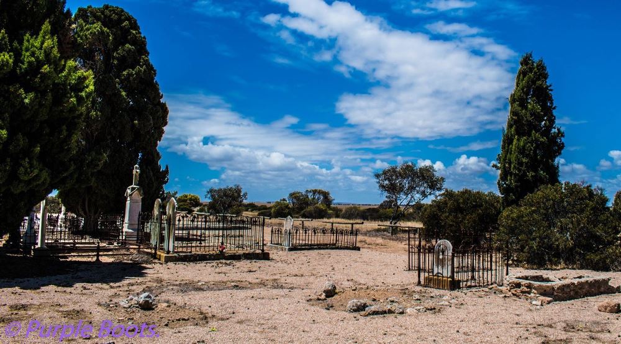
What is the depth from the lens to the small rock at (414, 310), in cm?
846.1
